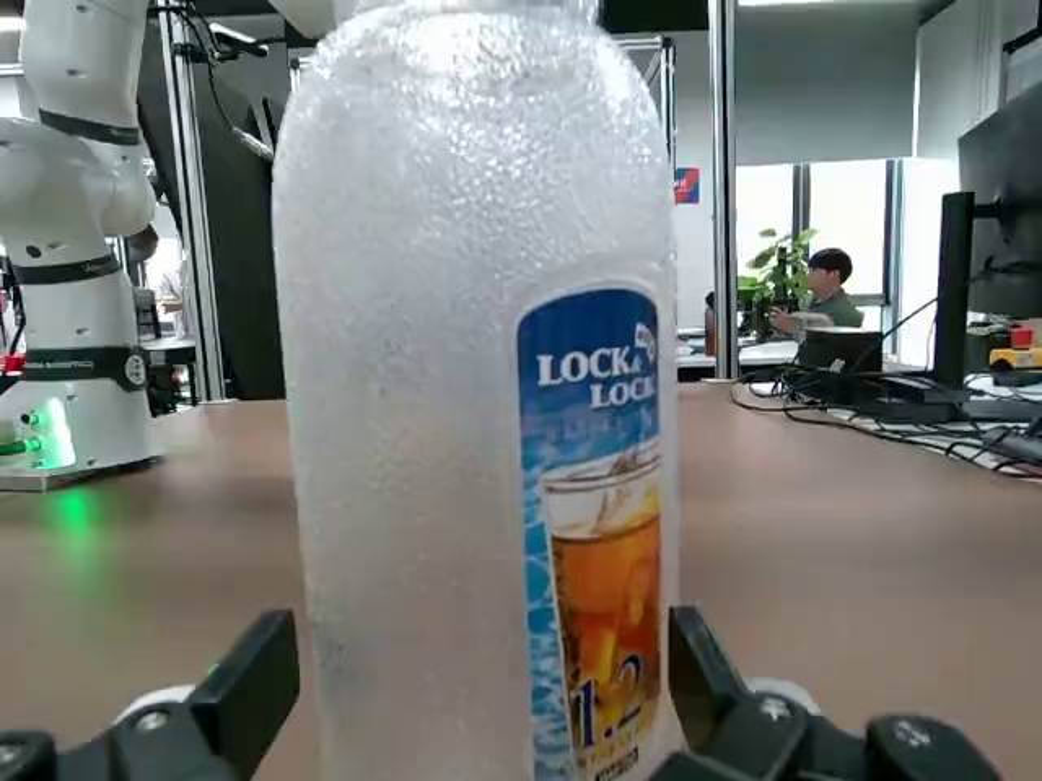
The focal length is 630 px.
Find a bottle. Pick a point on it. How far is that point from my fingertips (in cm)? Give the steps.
Where the fingertips would meet: pixel (488, 614), depth ≈ 15.6 cm
Bottle: pixel (476, 178), depth ≈ 10.5 cm
Ahead = object depth − fingertip depth = 10.5 − 15.6 = -5.1 cm
Right of the fingertips ≈ 0.1 cm
Down from the fingertips ≈ -9.0 cm
Total distance = √(ahead² + right² + down²) = √((-5.1)² + 0.1² + (-9.0)²) = 10.3 cm
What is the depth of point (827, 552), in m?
0.429
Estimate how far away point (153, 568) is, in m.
0.444
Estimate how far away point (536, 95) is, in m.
0.107
